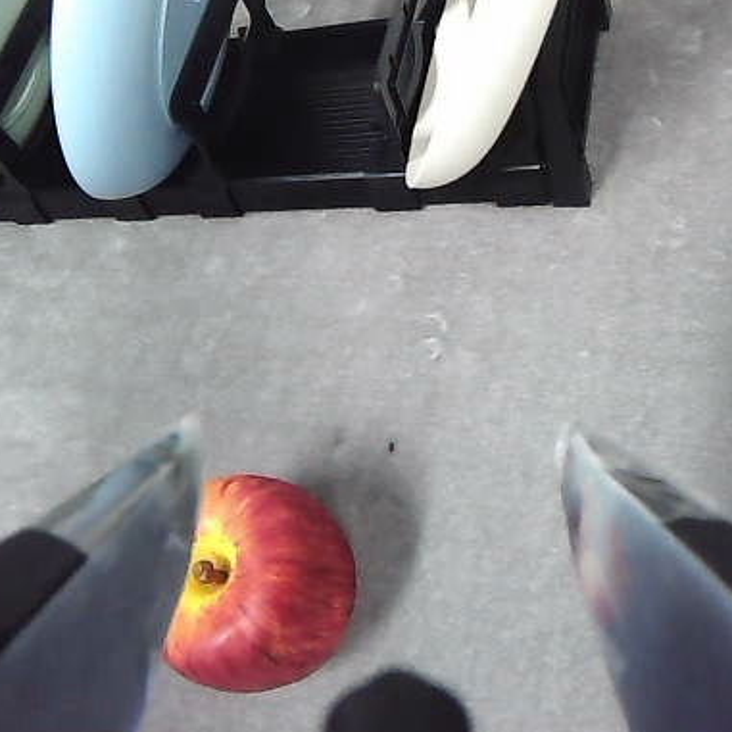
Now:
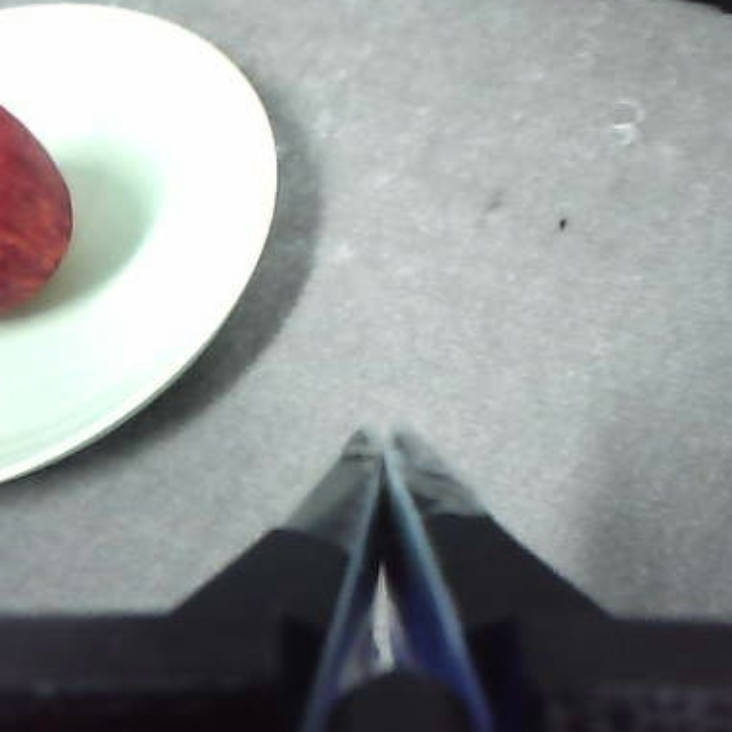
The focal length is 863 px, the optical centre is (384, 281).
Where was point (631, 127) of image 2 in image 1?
[437, 340]
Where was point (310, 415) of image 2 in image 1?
hidden
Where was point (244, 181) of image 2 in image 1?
hidden
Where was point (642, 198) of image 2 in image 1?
[451, 408]
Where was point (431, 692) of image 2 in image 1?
on the gripper
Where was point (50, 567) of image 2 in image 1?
out of view
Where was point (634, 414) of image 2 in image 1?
[459, 618]
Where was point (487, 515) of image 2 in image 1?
on the gripper
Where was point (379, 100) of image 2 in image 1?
[241, 363]
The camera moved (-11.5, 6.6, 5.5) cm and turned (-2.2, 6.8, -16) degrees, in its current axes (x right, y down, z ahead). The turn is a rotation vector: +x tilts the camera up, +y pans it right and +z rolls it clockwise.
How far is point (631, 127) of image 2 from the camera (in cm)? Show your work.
Same point in image 1: (437, 340)
Lens distortion: small
Corrected for the turn = (437, 340) rotated by (2.2, -6.8, 16) degrees = (322, 305)
Parallax in x = 322 - 631 = -309 px
Pixels from centre = 322 - 384 = -62 px
Depth = (focal length * move right - pixels from centre * move ahead) / parallax = (863 * (-11.5) - (-62) * 5.5) / (-309) = (-9924.5 - (-341)) / (-309) = -9583.5 / (-309) = 31.0 cm
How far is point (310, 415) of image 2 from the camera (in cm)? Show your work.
Same point in image 1: hidden, so can't triangulate
Depth by eye: about 26.4 cm
